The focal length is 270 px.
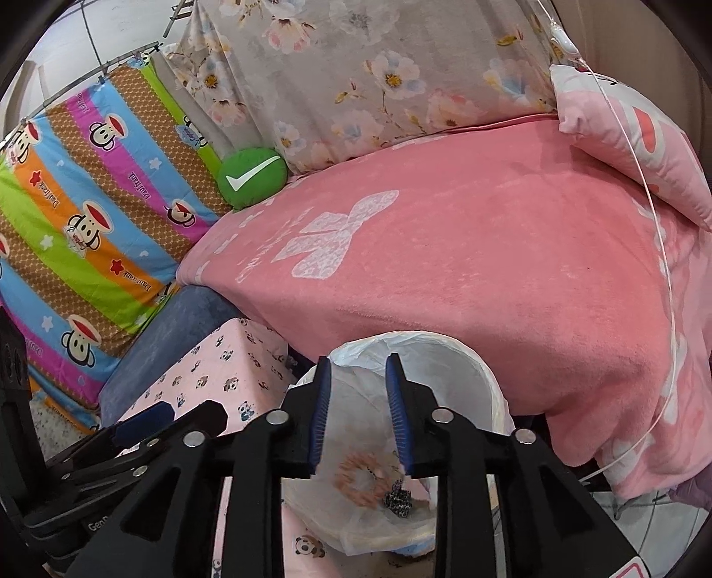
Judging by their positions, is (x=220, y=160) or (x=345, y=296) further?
(x=220, y=160)

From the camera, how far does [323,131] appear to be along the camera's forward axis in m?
0.911

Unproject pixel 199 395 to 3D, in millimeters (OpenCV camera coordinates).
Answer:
(-294, 177, 429)

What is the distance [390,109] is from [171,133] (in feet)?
3.219

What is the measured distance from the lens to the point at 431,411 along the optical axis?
84 millimetres

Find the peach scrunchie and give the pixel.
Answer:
[361,485]

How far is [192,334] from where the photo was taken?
2.538 feet

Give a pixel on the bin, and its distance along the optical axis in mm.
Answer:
[472, 369], 258 mm

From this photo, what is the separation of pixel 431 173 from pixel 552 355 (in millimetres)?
453

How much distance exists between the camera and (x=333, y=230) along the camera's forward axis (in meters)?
0.542

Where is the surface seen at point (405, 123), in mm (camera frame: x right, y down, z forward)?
(152, -568, 750)

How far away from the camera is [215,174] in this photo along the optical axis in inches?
44.05

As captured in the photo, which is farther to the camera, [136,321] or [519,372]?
[136,321]

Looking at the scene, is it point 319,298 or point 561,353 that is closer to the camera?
point 561,353

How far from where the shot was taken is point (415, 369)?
0.342m

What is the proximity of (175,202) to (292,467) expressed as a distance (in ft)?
4.250

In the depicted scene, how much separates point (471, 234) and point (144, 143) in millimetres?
1310

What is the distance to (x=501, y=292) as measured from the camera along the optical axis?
0.261m

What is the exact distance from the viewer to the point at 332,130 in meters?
0.885
